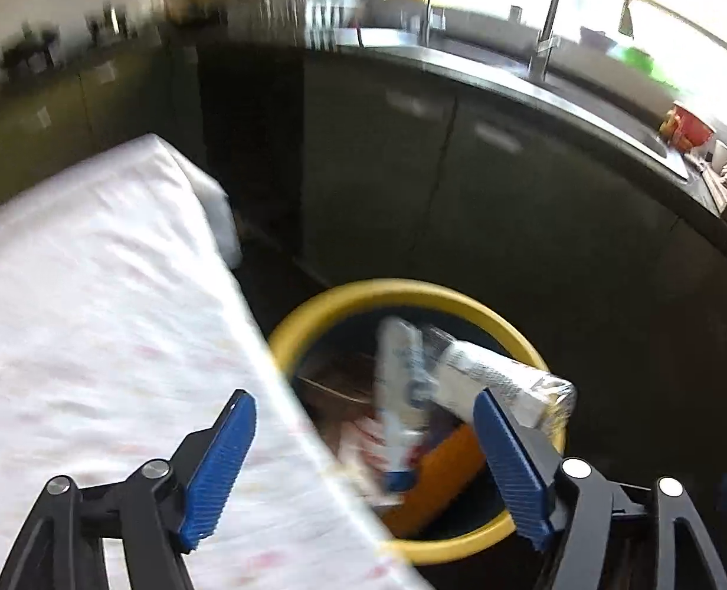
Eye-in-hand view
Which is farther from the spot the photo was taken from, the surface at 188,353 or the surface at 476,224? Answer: The surface at 476,224.
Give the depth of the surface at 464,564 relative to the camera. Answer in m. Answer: Around 0.641 m.
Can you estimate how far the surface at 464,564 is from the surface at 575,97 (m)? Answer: Around 1.119 m.
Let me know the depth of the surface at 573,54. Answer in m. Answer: Around 0.703 m.
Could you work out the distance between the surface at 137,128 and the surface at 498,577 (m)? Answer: Around 1.935 m.
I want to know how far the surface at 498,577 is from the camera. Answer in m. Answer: Around 0.615 m.
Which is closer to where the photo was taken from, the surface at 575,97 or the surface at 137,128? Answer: The surface at 575,97.
